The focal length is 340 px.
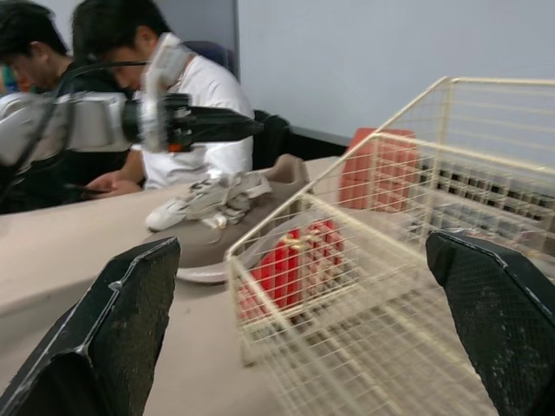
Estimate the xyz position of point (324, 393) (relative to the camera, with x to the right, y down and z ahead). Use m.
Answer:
(0.036, 0.138, 0.252)

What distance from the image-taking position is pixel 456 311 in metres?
0.086

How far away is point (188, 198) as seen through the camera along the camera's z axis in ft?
1.312

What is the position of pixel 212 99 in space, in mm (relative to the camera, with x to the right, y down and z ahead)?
(-172, -293, 902)

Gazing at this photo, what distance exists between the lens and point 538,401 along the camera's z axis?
0.062 metres

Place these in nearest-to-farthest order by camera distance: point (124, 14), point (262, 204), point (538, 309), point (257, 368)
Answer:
point (538, 309) → point (257, 368) → point (262, 204) → point (124, 14)

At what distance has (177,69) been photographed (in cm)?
33.1

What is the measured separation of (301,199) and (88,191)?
794 mm

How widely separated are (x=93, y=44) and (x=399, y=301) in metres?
0.910

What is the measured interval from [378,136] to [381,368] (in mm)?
194

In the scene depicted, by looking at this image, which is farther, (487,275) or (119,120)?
(119,120)

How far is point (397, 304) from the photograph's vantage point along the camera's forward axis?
0.347 m

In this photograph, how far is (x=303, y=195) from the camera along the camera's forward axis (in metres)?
0.254

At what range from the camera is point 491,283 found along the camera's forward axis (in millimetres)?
72

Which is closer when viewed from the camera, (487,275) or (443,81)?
(487,275)

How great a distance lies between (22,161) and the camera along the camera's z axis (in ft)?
0.979

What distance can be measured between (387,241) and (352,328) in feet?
0.534

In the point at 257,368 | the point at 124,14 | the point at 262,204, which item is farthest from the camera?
the point at 124,14

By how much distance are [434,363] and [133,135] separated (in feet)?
1.183

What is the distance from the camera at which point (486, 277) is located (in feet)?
0.244

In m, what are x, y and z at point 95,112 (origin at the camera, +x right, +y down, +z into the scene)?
(-0.179, -0.096, 0.332)

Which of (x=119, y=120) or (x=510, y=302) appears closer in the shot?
(x=510, y=302)

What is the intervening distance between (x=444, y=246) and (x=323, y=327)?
0.791 ft
